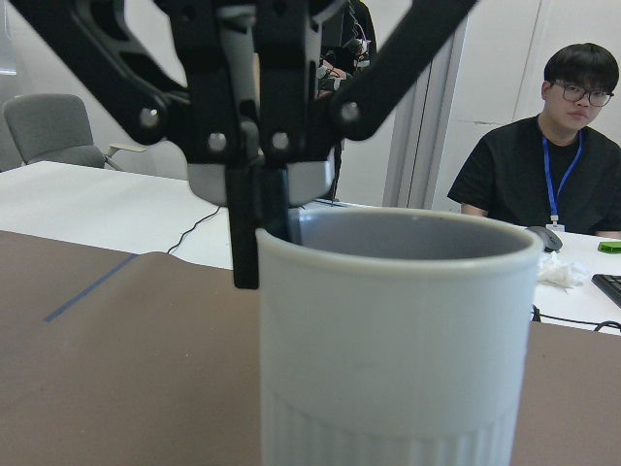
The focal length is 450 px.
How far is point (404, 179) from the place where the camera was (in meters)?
0.539

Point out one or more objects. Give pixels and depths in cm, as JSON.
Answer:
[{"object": "person", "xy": [529, 189], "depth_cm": 142.2}, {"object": "white desk", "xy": [98, 208], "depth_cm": 114.5}]

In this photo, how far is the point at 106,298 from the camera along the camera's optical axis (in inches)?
22.99

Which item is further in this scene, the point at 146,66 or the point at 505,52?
the point at 505,52

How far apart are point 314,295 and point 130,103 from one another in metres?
0.078

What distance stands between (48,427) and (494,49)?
2358mm

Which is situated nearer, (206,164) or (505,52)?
(206,164)

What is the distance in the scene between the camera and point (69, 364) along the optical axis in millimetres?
467

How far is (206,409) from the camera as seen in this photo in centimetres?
42.4

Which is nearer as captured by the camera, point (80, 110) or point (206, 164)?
point (206, 164)

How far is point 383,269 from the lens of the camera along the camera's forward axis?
0.319 ft

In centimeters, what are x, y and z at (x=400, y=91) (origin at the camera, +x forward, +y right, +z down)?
(11.8, 2.3, -3.7)

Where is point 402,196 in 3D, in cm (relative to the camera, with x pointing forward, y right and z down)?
(54.7, 11.0, -4.3)

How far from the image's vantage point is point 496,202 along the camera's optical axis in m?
1.466

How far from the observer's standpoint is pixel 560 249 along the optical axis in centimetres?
111.1

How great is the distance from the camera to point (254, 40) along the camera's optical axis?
126 mm

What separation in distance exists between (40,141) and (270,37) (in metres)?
2.208

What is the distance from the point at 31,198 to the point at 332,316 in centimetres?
130.3
